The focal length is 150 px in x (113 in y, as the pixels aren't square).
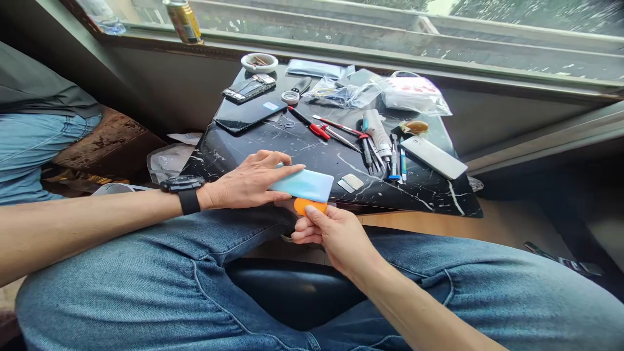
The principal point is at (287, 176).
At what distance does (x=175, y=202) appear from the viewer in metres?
0.178

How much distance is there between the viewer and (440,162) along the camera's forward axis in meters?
0.318

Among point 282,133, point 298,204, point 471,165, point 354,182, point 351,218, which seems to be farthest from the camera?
point 471,165

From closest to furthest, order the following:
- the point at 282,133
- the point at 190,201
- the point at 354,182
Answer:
1. the point at 190,201
2. the point at 354,182
3. the point at 282,133

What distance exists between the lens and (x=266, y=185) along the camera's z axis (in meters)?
0.230

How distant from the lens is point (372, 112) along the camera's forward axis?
1.161ft

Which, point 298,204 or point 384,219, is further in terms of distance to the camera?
point 384,219

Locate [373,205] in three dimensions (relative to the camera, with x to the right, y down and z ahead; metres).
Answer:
(0.158, 0.071, 0.278)

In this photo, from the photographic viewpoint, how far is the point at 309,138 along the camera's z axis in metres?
0.337

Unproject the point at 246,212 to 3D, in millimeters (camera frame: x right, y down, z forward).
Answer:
(-92, 112, 353)

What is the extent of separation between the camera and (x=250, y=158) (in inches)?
10.21

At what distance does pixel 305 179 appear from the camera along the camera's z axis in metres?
0.278

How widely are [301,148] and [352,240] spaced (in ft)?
0.753

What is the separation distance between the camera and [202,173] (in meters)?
0.282

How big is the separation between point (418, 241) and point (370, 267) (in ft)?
0.740

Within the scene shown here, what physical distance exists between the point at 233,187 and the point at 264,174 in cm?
5.1

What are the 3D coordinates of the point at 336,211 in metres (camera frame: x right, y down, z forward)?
(0.078, 0.074, 0.235)

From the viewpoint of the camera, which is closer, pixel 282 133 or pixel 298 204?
pixel 298 204

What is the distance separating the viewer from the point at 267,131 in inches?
13.37

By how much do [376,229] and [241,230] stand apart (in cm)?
31.2

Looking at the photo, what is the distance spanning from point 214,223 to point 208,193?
0.107 m

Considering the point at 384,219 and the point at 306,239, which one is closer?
the point at 306,239

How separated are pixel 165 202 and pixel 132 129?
716 mm
